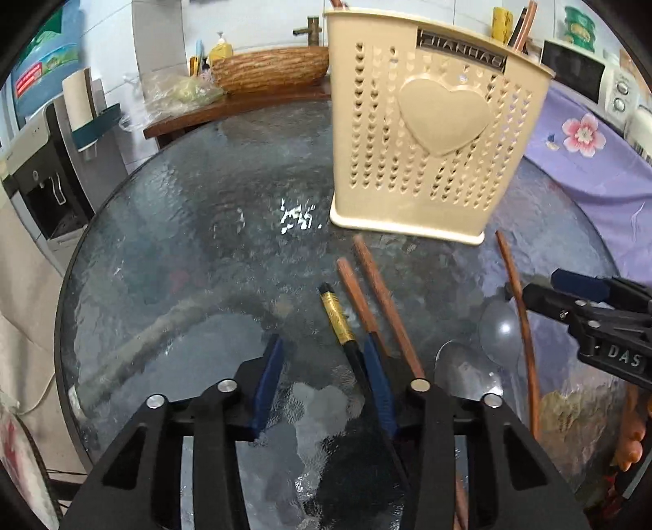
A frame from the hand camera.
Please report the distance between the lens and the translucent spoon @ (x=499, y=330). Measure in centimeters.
14 cm
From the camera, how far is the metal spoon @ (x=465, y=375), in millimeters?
118 mm
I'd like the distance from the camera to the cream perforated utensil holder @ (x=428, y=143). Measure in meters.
0.13 m
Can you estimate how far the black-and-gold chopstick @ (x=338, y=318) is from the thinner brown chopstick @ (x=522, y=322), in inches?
5 in
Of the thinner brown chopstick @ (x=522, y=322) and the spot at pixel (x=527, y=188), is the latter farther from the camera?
yes
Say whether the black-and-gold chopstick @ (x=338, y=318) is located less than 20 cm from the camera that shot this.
yes
